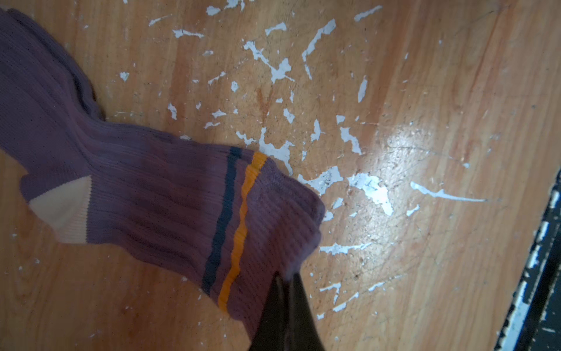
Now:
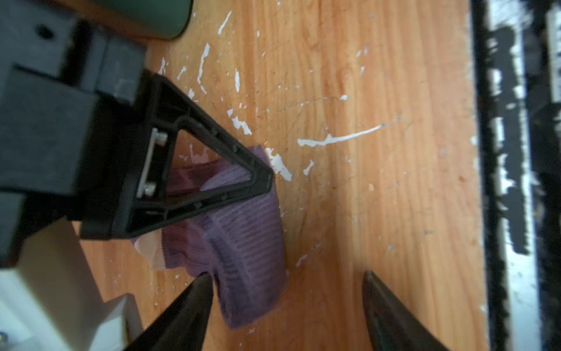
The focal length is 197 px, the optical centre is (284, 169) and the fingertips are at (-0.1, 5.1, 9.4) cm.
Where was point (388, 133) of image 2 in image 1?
[487, 208]
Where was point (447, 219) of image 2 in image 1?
[500, 277]
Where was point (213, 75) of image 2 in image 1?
[329, 64]
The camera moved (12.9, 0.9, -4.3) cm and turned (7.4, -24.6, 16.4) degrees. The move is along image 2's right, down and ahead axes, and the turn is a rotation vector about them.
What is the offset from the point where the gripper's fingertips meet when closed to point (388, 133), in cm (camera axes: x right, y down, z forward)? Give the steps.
Match in image 1: (487, 208)
Lens distortion: small
Corrected for the turn = (487, 208) rotated by (-7.4, 24.6, -16.4) degrees = (869, 144)
Disparity in x = 869 - 388 = 481 px
Pixels from centre = 869 - 284 = 585 px
Depth = (focal length * move right - pixels from centre * move ahead) / disparity = (197 * 12.9 - 585 * (-4.3)) / 481 = (2541.3 - (-2515.5)) / 481 = 5056.8 / 481 = 10.5 cm
Right of the camera = (x - centre x) * depth / focal length = (388 - 284) * 10.5 / 197 = 5.5 cm
Down from the camera = (y - centre y) * depth / focal length = (133 - 169) * 10.5 / 197 = -1.9 cm
From the fingertips = (right, down, depth) - fingertips = (5.5, -1.9, 10.5) - (-0.1, 5.1, 9.4) = (5.6, -7.0, 1.1) cm
Would the fingertips close on that exact spot? no
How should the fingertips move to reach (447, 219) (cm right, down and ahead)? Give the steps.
Match in image 1: (500, 277)
Lens distortion: small
Corrected for the turn = (500, 277) rotated by (-7.4, 24.6, -16.4) degrees = (1086, 304)
Disparity in x = 1086 - 447 = 639 px
Pixels from centre = 1086 - 284 = 802 px
Depth = (focal length * move right - pixels from centre * move ahead) / disparity = (197 * 12.9 - 802 * (-4.3)) / 639 = (2541.3 - (-3448.6)) / 639 = 5989.9 / 639 = 9.4 cm
Right of the camera ~ 7.7 cm
Down from the camera ~ 2.2 cm
From the fingertips = (right, down, depth) - fingertips = (7.7, 2.2, 9.4) - (-0.1, 5.1, 9.4) = (7.8, -2.9, 0.0) cm
Would the fingertips close on that exact spot? no
